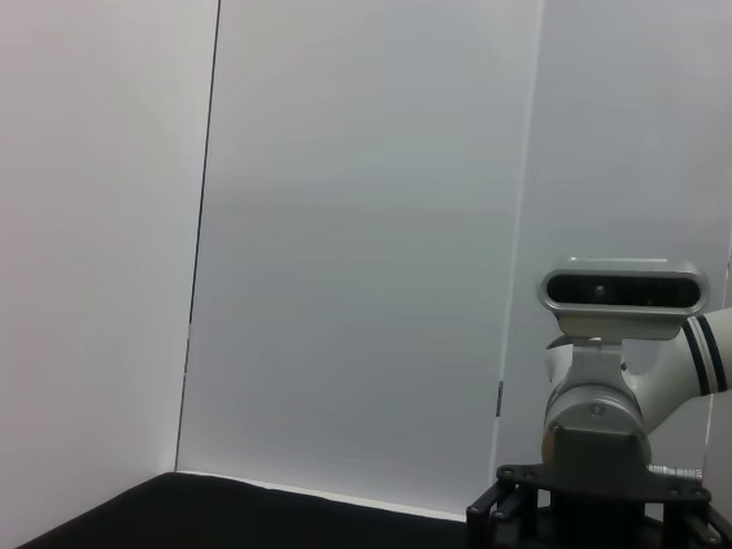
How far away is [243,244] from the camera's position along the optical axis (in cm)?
94.2

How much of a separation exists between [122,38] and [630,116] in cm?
54.2

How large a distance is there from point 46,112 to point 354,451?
1.640ft

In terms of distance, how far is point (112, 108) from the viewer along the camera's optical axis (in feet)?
2.499

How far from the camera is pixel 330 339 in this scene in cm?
93.1

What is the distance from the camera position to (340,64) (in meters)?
0.914

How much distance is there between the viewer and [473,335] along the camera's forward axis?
91.0 centimetres

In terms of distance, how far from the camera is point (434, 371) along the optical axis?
0.917 m

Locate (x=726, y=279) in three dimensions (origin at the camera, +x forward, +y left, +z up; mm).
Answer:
(881, -400, -6)

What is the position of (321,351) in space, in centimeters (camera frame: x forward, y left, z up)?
(93.3, 5.3, -9.1)

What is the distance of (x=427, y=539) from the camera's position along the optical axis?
31.21 inches

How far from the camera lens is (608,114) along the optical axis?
0.888 meters

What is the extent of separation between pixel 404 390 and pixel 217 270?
26.4 cm

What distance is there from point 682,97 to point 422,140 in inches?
11.39

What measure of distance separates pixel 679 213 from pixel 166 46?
23.12 inches

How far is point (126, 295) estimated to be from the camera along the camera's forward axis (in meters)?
0.818

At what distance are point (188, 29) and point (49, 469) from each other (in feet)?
1.584

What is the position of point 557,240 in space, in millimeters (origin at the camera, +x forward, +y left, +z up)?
(897, -217, 38)
